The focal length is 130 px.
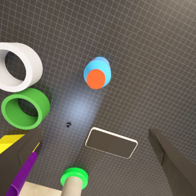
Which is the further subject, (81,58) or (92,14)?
(81,58)

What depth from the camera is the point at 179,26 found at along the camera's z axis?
27.5 cm

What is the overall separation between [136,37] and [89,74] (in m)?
0.162

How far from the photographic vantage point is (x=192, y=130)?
1.211ft

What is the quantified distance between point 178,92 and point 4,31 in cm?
43.4

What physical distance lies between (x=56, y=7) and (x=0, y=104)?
284 millimetres

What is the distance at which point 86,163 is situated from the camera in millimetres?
440

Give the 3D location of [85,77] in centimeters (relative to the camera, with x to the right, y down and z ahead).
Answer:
(-2.3, -3.7, 23.9)

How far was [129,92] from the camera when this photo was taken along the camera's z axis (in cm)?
33.8

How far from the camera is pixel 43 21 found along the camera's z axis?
0.955ft

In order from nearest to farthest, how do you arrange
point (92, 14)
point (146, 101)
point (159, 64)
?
point (92, 14) → point (159, 64) → point (146, 101)

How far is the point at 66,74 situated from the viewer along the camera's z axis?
0.331m

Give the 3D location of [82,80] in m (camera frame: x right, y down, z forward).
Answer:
(-0.039, -0.044, 0.334)

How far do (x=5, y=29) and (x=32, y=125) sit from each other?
222 mm

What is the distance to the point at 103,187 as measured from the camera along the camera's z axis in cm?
47.9

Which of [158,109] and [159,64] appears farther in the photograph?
[158,109]

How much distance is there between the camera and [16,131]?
405mm
